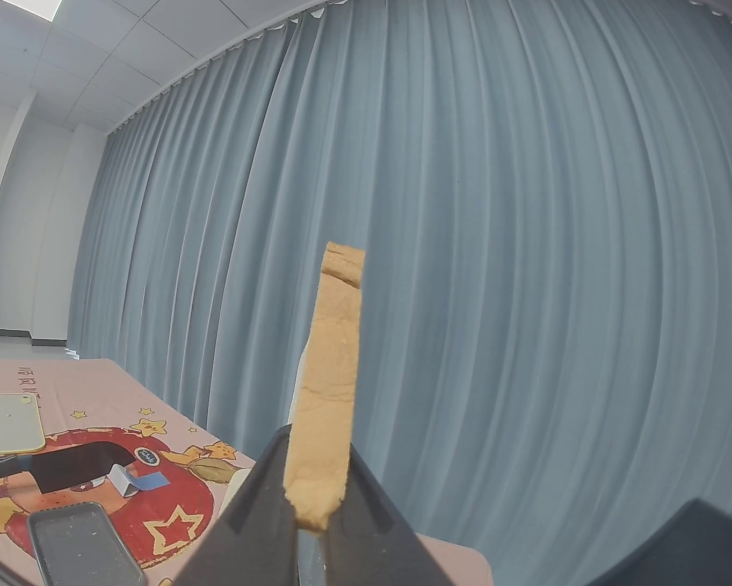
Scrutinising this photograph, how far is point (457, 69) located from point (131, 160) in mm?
2728

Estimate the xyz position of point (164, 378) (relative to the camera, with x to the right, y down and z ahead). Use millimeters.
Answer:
(-1159, 523, 1328)

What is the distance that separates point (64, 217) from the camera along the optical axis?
205.0cm

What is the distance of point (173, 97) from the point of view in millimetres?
1689

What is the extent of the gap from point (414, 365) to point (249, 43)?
221.6 cm

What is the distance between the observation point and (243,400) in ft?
3.549

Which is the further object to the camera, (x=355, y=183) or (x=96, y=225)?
(x=96, y=225)

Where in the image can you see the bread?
[326, 389]

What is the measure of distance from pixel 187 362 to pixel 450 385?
1233 millimetres

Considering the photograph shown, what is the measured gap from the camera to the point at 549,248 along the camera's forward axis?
0.795 metres

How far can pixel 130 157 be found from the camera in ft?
6.154

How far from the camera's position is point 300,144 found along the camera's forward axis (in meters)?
1.126

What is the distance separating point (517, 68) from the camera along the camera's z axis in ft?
2.764

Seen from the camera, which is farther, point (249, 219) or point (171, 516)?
point (249, 219)

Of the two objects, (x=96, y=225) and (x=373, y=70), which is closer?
(x=373, y=70)

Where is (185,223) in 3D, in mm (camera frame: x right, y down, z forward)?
(-1045, -414, 1385)

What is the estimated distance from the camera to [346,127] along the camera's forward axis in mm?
1067

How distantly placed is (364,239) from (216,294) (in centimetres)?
73.8
